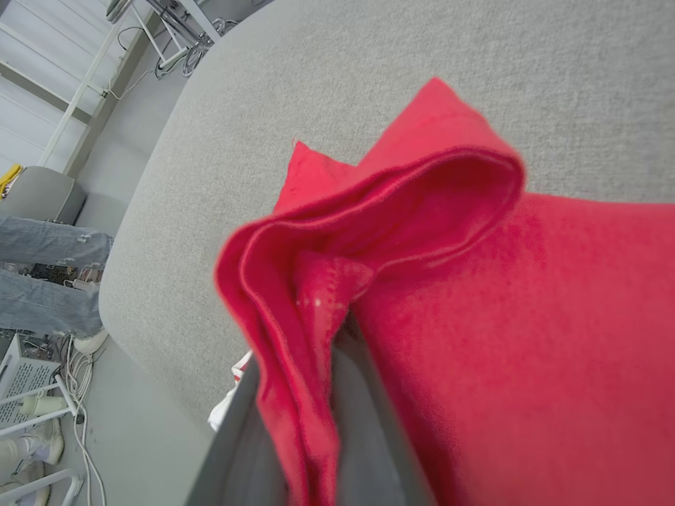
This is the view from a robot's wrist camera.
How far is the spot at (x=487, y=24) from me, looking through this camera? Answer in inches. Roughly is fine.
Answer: 8 in
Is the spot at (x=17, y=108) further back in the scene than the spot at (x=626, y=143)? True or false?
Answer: true
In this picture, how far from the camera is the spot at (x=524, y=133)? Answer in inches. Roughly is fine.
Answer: 7 in
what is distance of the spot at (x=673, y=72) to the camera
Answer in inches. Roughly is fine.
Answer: 6 in
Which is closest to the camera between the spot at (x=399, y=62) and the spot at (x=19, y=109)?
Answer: the spot at (x=399, y=62)
